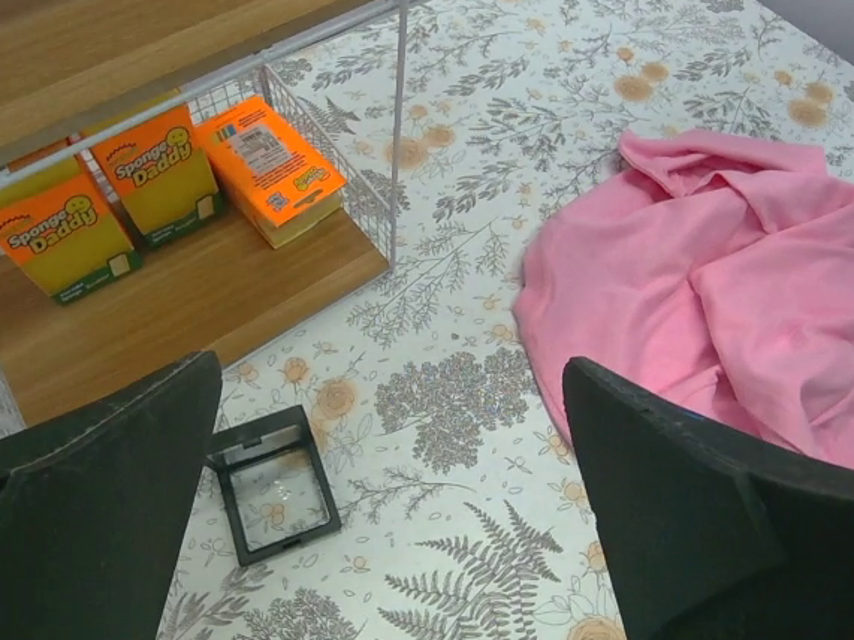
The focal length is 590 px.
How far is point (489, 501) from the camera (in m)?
0.406
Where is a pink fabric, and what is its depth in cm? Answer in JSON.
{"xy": [717, 272], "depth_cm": 48.8}
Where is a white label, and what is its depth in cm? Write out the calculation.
Position in the image: (259, 148)
Edge pixels: (246, 160), (276, 136)
Span in pixels = sqrt((276 - 246)^2 + (160 - 136)^2) = 38 px
Physical span: about 3.3 cm
Depth = focal length * physical span / span in pixels = 590 * 3.3 / 38 = 51.2 cm
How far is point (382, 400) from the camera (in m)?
0.440
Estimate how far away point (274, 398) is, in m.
0.438
